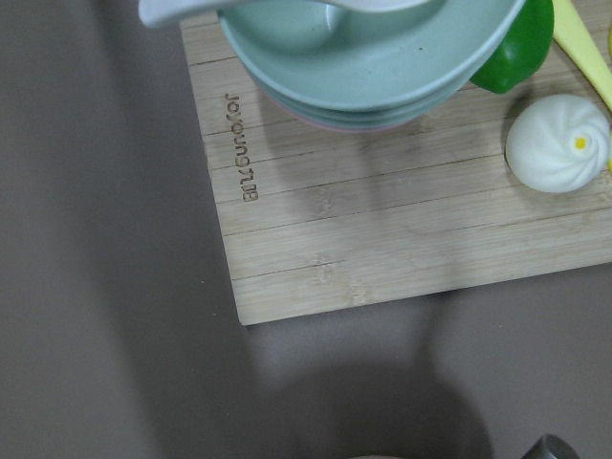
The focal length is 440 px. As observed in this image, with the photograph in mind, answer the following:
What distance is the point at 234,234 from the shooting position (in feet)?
0.980

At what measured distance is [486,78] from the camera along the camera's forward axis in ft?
0.838

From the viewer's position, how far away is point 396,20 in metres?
0.224

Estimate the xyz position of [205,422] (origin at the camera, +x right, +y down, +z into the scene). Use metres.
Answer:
(-0.077, 0.146, 0.332)

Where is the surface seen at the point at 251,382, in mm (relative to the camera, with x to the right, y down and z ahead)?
(-42, 114, 328)

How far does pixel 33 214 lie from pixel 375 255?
24.2 centimetres

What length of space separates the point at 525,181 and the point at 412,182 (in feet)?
0.229

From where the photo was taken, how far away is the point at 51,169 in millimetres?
309

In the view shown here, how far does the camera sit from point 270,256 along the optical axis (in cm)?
30.1

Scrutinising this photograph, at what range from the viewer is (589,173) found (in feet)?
0.867

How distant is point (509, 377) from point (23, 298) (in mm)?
361

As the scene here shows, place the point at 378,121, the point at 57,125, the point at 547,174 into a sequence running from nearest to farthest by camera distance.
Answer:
the point at 378,121 < the point at 547,174 < the point at 57,125

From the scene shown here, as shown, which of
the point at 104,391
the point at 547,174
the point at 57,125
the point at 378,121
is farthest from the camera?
the point at 104,391

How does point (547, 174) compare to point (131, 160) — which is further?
point (131, 160)

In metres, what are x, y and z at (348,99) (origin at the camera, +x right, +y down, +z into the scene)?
(0.020, -0.062, 0.214)

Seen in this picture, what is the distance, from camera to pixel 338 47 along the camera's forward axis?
9.12 inches

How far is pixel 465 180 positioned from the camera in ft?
0.968

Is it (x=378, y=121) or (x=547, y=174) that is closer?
(x=378, y=121)

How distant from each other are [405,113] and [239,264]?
0.159m

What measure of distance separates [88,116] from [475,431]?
0.363m

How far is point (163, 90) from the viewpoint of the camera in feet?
0.992

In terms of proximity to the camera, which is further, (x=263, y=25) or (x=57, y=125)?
(x=57, y=125)

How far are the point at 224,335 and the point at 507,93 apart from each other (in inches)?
10.08
